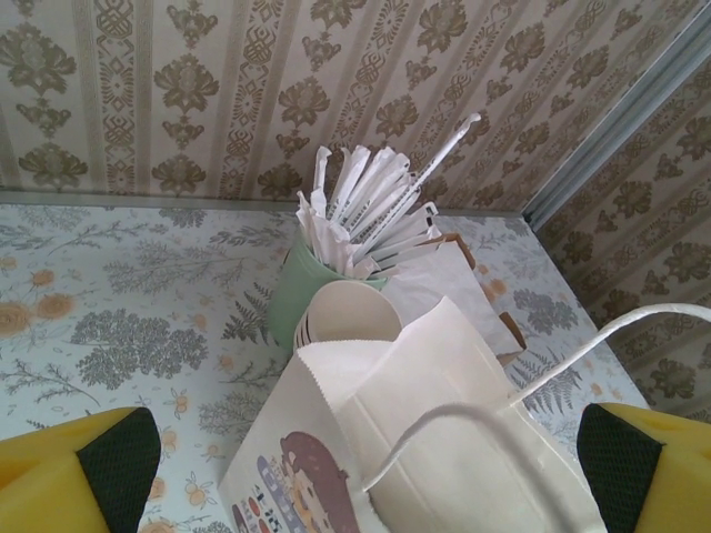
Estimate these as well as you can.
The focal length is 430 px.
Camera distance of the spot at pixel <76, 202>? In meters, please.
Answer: Approximately 0.537 meters.
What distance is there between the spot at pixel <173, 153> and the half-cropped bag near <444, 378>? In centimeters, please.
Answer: Looks like 47.2 centimeters.
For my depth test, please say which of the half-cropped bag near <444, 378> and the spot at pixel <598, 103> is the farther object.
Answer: the spot at pixel <598, 103>
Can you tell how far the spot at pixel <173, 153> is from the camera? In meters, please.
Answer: I'd say 0.557 meters.
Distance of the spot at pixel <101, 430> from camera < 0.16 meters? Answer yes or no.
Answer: yes
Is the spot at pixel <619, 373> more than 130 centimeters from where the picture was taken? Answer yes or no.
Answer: no
